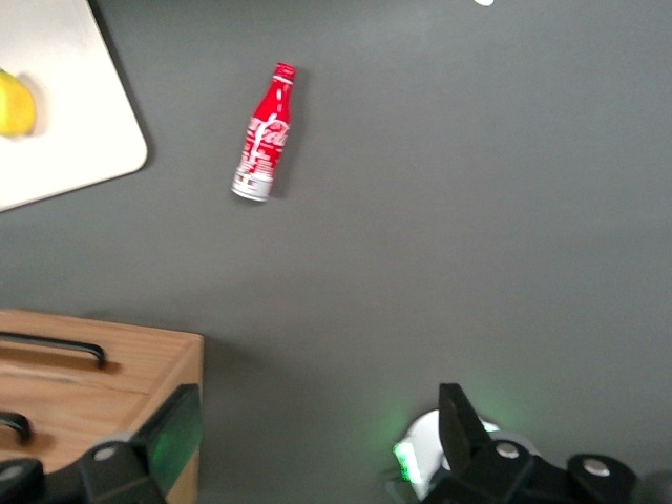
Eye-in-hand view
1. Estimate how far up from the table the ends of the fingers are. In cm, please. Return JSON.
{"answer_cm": 48.7}
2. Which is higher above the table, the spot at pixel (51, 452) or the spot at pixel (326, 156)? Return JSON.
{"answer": "spot at pixel (51, 452)"}
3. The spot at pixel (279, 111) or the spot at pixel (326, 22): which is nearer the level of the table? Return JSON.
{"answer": "spot at pixel (326, 22)"}
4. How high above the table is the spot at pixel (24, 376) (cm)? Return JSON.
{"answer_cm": 16.1}
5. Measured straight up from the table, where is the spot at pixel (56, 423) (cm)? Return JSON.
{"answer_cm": 23.3}
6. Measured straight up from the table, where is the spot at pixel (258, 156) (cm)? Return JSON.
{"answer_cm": 5.2}
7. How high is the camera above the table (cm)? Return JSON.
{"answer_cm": 62.0}
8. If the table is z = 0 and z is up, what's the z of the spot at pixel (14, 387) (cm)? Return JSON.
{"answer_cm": 18.1}
